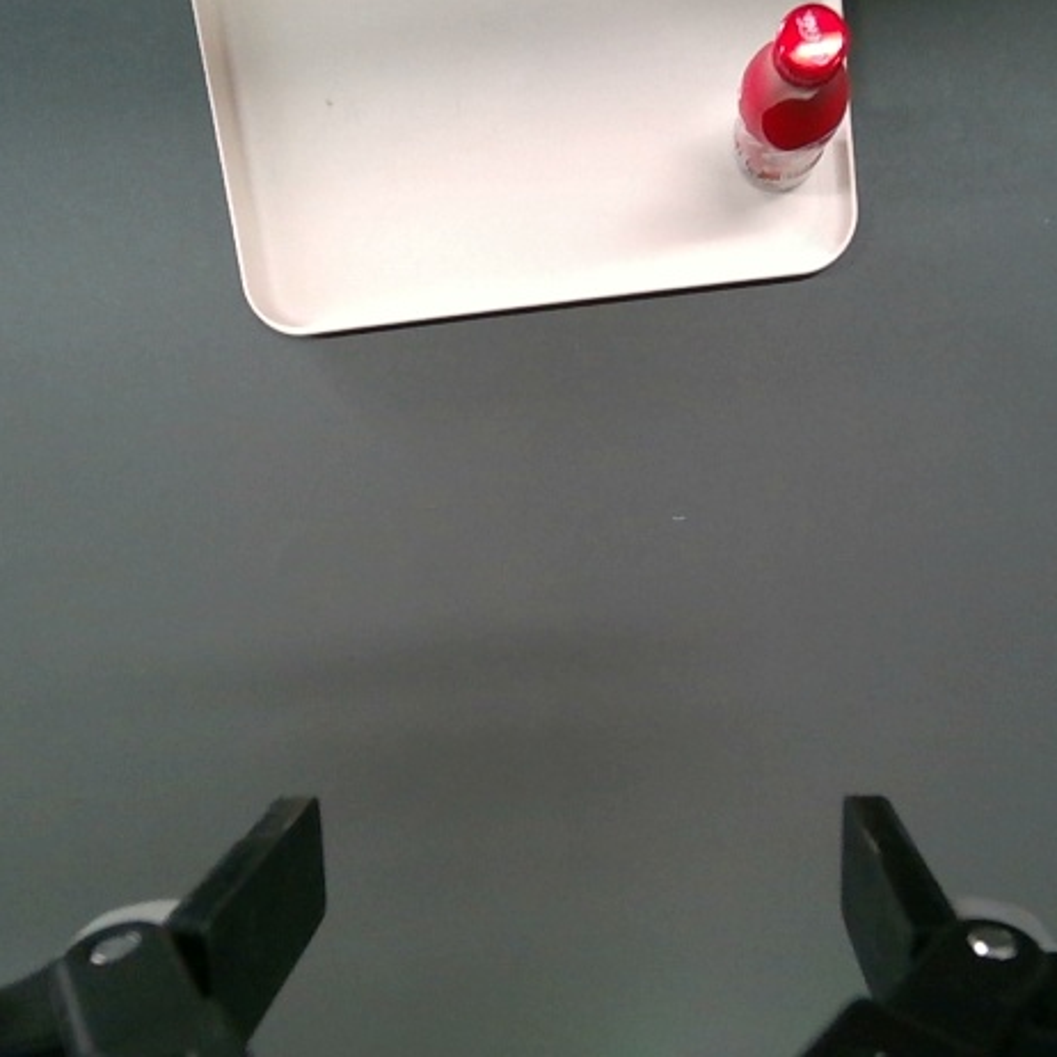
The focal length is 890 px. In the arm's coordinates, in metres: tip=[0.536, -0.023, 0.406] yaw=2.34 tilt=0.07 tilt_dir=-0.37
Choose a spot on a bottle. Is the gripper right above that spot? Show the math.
Bottle: pixel (795, 97)
Where the gripper would land: (659, 490)
Offset right in the image: about 0.068 m
Offset up in the image: about 0.192 m
Image right, in the arm's axes = (cos(yaw), sin(yaw)) = (cos(2.34), sin(2.34)) = (-0.696, 0.718)
Image up, in the arm's axes = (-sin(yaw), cos(yaw)) = (-0.718, -0.696)
Move = offset right * image right + offset up * image up = 0.068 * (-0.696, 0.718) + 0.192 * (-0.718, -0.696) = (-0.185, -0.085) m
Goal = tip + move = (0.536, -0.023) + (-0.185, -0.085) = (0.351, -0.108) m
Distance to move = sqrt((-0.185)^2 + (-0.085)^2) = 0.204 m
Lined up (within 0.02 m)? 0.204 >= 0.02, so no
